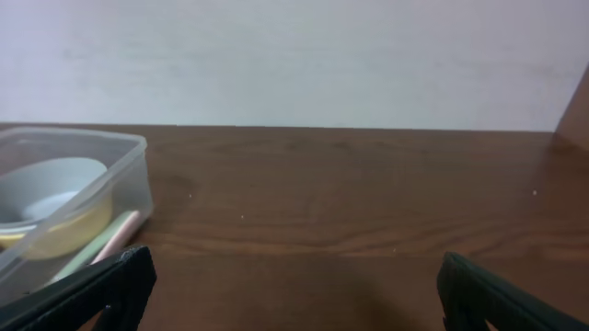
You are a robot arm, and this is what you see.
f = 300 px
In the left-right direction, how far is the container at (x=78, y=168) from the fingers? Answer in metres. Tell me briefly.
0.245m left, roughly.
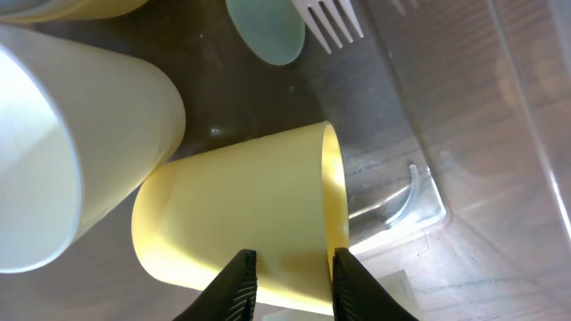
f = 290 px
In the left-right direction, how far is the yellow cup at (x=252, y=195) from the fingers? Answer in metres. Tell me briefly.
0.010m left, roughly.
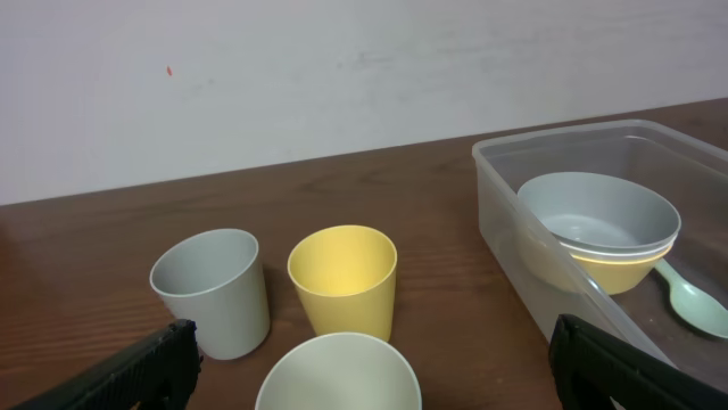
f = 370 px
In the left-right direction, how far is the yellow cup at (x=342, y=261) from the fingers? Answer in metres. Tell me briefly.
0.019m left, roughly.
